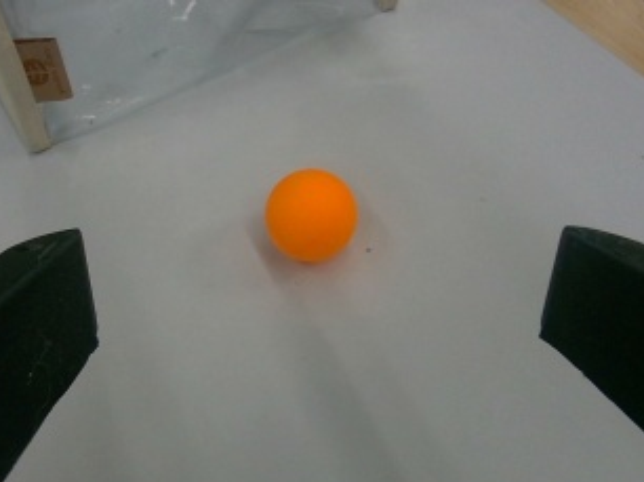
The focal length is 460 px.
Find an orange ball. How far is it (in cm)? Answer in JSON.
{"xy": [312, 207], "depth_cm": 18.7}
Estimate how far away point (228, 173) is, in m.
0.24
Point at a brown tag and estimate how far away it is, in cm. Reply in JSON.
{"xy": [38, 51], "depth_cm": 20.6}
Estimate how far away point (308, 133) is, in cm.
25.1
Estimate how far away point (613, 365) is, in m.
0.07
